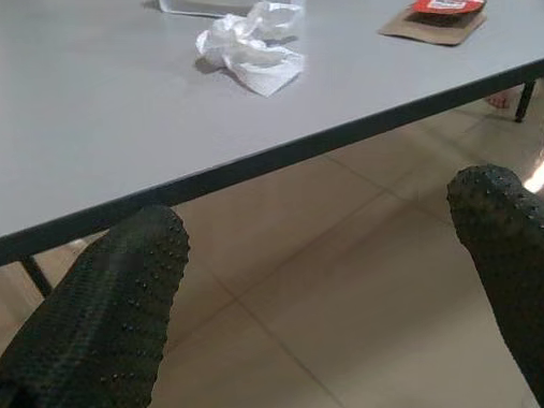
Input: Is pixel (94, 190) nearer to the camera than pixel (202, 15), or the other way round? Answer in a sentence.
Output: The nearer one is pixel (94, 190).
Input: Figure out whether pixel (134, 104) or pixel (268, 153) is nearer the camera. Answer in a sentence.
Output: I'd say pixel (268, 153).
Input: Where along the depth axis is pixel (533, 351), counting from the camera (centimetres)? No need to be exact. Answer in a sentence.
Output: It's 7 cm away.
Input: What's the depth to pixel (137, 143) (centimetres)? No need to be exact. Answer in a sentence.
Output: The depth is 28 cm.
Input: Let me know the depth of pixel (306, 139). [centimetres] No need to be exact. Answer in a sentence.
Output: The depth is 26 cm.
